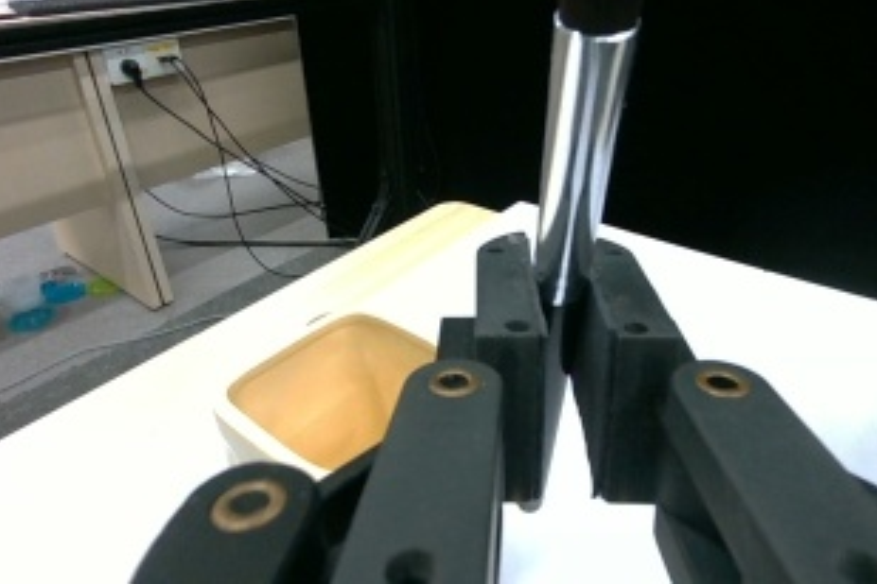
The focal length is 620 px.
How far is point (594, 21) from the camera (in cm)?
6.6
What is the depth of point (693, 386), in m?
0.068
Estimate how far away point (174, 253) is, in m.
1.880
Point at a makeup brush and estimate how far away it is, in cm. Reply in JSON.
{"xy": [583, 146], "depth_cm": 7.7}
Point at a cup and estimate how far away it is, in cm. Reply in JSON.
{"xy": [322, 395], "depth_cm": 28.2}
